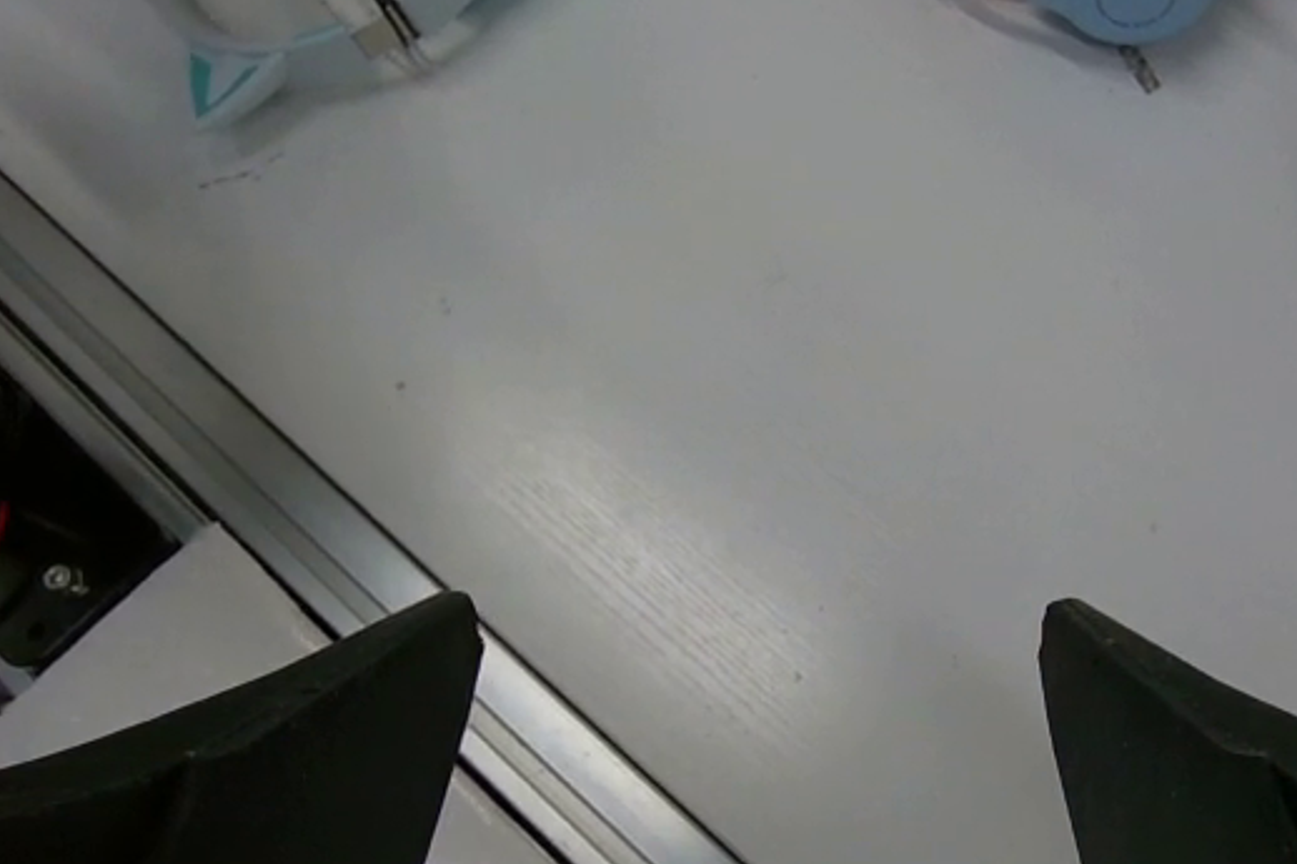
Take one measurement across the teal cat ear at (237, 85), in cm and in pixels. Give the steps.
True size ~ 2.6 cm
Opposite edges: (237, 56), (237, 118)
Size in the image = 118 - 56 = 62 px
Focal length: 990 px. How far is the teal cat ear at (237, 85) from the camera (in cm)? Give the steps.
Depth = focal length * true size / size in the image = 990 * 2.6 / 62 = 41.5 cm
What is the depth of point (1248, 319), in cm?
41.3
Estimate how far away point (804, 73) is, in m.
0.46
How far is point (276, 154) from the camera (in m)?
0.44
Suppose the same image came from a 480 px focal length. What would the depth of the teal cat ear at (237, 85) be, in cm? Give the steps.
Depth = focal length * true size / size in the image = 480 * 2.6 / 62 = 20.1 cm
